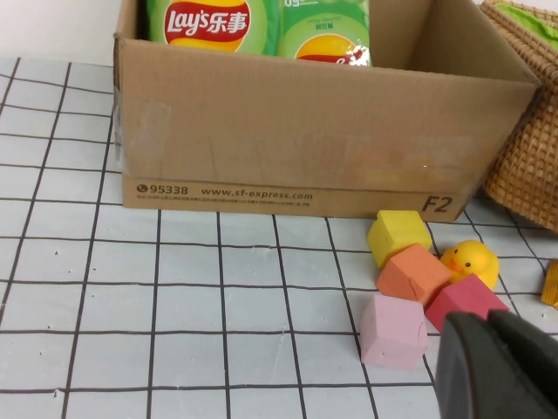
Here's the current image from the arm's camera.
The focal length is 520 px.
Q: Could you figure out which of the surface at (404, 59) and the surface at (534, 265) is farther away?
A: surface at (404, 59)
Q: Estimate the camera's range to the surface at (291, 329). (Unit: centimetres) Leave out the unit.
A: 39.3
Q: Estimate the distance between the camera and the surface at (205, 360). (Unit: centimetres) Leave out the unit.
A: 36.2
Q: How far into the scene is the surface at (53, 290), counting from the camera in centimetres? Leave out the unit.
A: 37.9
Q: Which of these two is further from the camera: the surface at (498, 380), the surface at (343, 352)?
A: surface at (343, 352)
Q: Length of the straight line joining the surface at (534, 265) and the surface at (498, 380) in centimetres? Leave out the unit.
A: 46.2
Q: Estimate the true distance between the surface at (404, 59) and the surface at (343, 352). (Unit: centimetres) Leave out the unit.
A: 35.6
